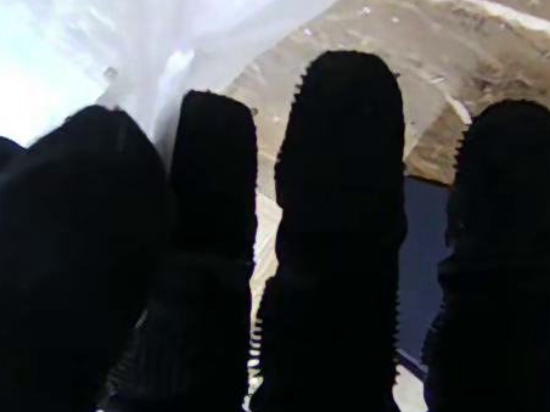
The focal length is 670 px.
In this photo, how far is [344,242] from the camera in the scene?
4.59 inches

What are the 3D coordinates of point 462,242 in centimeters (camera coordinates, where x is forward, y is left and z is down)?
(12.2, -3.5, 0.7)

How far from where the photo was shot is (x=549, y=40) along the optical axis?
0.165 meters

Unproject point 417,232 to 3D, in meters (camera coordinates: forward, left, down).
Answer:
(0.297, -0.064, 0.012)

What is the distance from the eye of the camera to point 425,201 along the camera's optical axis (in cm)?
30.7

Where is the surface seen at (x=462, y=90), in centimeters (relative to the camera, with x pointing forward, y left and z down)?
(21.9, -6.1, -3.7)

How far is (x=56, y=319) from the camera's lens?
0.220 ft

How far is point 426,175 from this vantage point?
31.3 centimetres

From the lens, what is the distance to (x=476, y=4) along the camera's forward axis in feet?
0.571

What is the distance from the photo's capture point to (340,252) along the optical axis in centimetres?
11.7

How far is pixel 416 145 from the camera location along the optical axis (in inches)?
11.36

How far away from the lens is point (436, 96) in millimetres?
235

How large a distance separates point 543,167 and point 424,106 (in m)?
0.134
